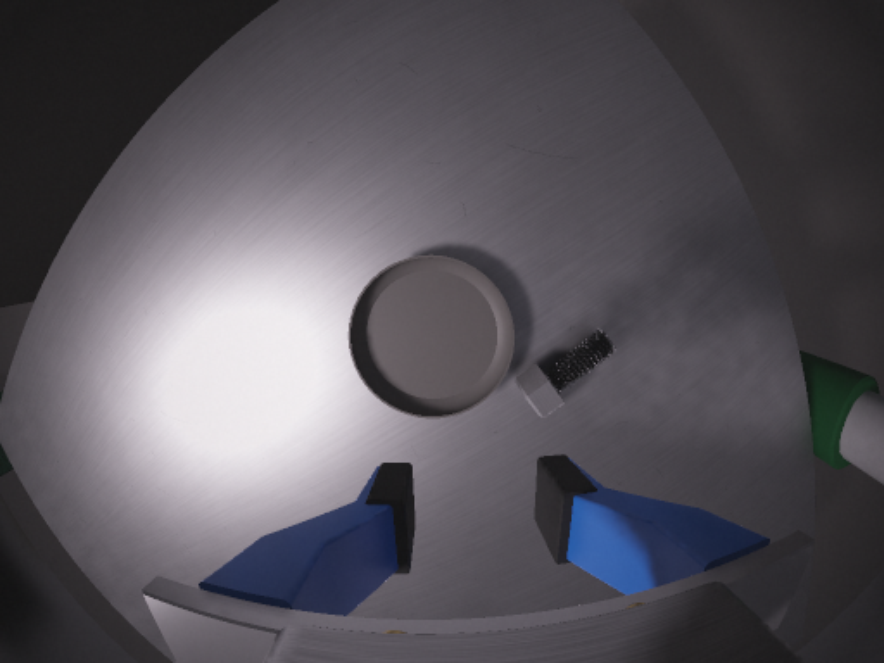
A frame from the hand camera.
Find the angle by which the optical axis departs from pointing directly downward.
11°
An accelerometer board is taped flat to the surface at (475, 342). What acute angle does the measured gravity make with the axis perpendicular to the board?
0°
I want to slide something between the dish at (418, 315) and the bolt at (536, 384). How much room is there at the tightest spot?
6 millimetres
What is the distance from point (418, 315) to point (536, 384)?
70 millimetres
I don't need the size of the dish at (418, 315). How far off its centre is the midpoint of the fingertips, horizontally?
37 millimetres
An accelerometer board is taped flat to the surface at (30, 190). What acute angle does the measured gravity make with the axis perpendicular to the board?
90°
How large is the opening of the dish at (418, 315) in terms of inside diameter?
83 millimetres
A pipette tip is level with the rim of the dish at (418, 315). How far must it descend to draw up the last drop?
10 millimetres
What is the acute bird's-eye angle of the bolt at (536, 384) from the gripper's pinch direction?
37°
